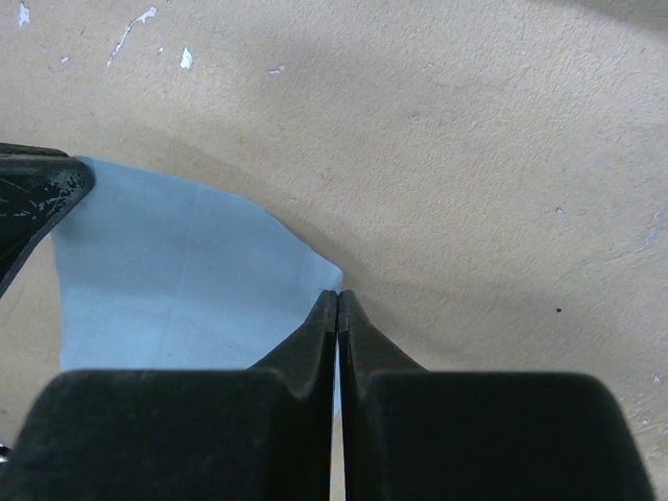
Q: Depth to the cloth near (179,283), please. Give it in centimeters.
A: ~17.7 centimeters
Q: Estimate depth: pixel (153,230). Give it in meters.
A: ~0.169 meters
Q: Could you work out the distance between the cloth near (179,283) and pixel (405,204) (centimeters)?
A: ~10.2 centimeters
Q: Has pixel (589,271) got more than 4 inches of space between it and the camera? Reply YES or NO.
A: YES
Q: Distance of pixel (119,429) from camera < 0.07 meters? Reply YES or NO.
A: YES
